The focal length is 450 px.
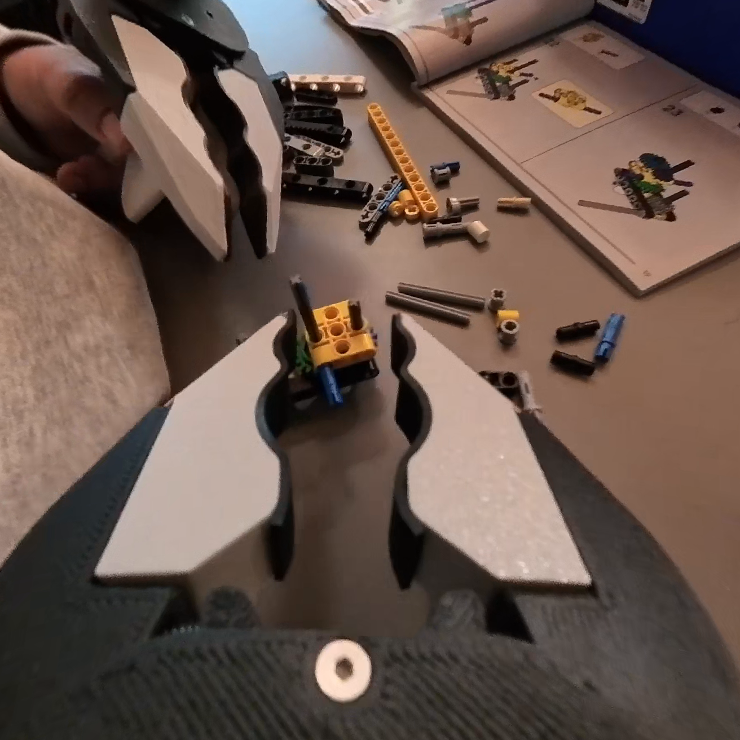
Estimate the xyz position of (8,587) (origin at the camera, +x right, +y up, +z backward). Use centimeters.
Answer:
(-4.9, -2.9, -6.0)

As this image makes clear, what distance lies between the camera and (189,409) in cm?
9.1

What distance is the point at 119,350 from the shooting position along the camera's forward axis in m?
0.18

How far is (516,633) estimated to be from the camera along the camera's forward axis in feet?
0.21

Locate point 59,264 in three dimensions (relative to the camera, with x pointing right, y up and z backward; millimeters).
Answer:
(-129, 44, -179)

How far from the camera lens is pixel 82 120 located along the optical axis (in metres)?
0.20

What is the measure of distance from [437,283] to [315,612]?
145 millimetres

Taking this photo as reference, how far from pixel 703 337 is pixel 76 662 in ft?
0.72

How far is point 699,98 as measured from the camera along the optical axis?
0.25 meters

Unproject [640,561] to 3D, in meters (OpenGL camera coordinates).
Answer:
(0.038, -0.027, -0.068)

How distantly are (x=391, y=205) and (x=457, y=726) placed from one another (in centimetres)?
22.1

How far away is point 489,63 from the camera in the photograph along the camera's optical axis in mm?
289

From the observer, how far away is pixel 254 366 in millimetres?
104

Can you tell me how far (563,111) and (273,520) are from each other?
0.28 metres

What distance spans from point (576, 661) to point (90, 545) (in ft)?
0.22

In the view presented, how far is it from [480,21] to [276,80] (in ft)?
0.44

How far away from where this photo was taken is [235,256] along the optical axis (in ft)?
0.77

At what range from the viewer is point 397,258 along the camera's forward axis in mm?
224
